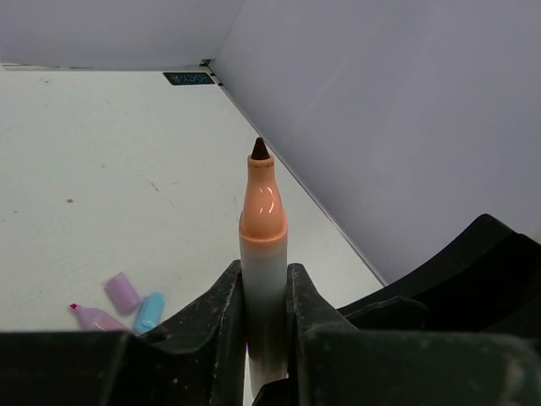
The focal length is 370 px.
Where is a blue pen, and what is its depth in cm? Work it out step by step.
Pixel: (149, 317)
Endpoints: (139, 309), (160, 318)
Size in pixels = √((160 − 139)² + (318 − 309)²) = 23 px
Real size ≈ 2.4 cm
Depth = focal length × real size / size in pixels = 370 × 2.4 / 23 = 38.6 cm
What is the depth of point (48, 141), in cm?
46.1
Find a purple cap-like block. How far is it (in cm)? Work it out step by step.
Pixel: (121, 292)
Endpoints: (112, 278), (133, 310)
Size in pixels = √((133 − 112)² + (310 − 278)²) = 38 px
Real size ≈ 4.1 cm
Depth = focal length × real size / size in pixels = 370 × 4.1 / 38 = 39.9 cm
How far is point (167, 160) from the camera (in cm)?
55.4
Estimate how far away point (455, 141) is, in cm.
58.1
